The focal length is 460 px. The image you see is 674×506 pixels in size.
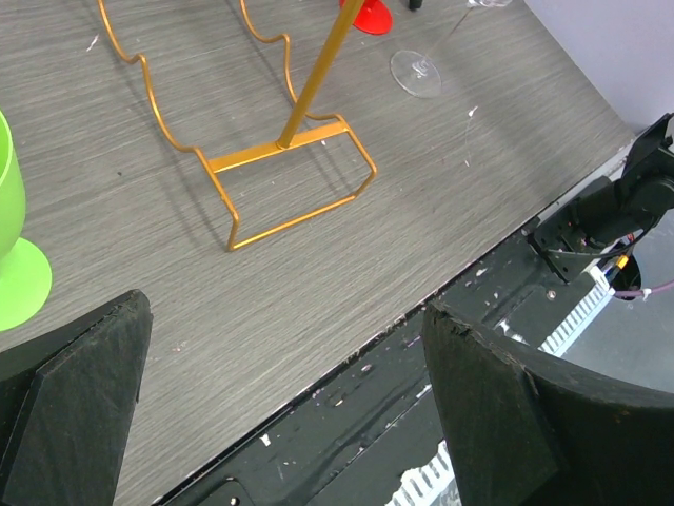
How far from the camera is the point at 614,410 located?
0.211ft

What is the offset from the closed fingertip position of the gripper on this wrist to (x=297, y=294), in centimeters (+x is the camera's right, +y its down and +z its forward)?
(-1.9, 1.8, 25.1)

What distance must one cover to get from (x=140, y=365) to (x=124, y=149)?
1.013 ft

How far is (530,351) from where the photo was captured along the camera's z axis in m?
0.10

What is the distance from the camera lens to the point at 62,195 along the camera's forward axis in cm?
34.6

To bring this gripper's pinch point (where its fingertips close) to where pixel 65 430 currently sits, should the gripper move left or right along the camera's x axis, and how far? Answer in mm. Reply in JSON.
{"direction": "left", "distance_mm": 39}

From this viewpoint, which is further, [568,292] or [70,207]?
[568,292]

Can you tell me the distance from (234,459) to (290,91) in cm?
36.0

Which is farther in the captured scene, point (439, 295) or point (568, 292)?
point (568, 292)

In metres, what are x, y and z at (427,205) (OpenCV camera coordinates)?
(0.097, -0.052, 0.505)

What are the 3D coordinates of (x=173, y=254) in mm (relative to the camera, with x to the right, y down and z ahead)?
(-136, 1, 366)

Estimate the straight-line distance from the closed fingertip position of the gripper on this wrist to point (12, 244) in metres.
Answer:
0.17

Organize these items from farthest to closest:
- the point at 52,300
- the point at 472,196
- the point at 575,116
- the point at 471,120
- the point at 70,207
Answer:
the point at 575,116, the point at 471,120, the point at 472,196, the point at 70,207, the point at 52,300

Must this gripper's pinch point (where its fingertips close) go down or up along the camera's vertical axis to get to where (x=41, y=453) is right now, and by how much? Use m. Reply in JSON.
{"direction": "down", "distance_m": 0.018}

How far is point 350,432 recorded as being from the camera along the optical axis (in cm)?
37.1

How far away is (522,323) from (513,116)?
29.6cm

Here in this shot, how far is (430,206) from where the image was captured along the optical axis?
50.6cm

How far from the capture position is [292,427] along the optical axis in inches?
13.92

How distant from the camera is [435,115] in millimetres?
569

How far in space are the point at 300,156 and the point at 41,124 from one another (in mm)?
233

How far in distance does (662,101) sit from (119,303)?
86.8cm

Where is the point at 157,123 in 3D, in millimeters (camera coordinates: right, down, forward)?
(-166, -119, 407)

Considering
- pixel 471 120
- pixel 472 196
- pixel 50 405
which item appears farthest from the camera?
pixel 471 120

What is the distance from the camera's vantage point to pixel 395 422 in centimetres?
39.0

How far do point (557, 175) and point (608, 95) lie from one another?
266 mm

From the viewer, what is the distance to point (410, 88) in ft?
1.86

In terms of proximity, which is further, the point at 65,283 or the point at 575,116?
the point at 575,116
